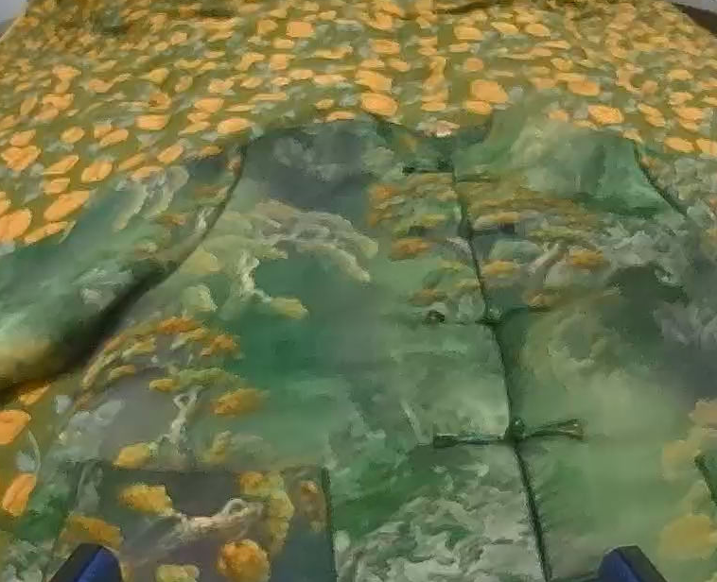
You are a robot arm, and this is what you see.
Where in the image can you see the tape?
No tape in view, so I can't say.
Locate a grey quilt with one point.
The camera can't see the grey quilt from here.
Give a pixel on the padded green jacket, and its distance along the optical axis in millimetres.
(410, 375), 352 mm
Locate an orange-flowered green quilt with one point.
(268, 44)
